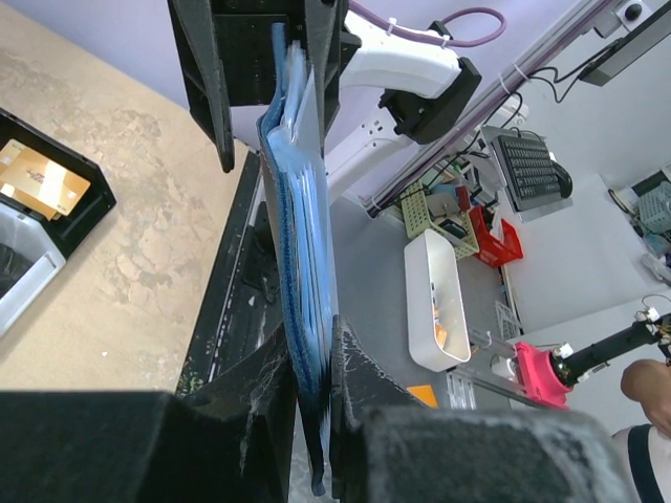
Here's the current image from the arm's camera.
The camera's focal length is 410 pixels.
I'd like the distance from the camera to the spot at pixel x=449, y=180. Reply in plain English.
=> Along the camera's viewing axis, the spot at pixel x=449, y=180 is 122.4cm out.
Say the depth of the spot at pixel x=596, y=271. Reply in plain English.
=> The estimated depth of the spot at pixel x=596, y=271 from the camera is 261.6cm.
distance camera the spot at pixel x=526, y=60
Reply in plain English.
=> Relative to the camera, the spot at pixel x=526, y=60 sits at a depth of 74.7cm.
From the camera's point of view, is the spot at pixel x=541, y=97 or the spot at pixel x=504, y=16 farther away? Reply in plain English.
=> Between the spot at pixel x=541, y=97 and the spot at pixel x=504, y=16, the one that lies farther from the camera is the spot at pixel x=541, y=97.
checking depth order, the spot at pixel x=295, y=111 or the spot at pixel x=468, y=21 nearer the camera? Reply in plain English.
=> When the spot at pixel x=295, y=111 and the spot at pixel x=468, y=21 are compared by distance to the camera, the closer is the spot at pixel x=295, y=111.
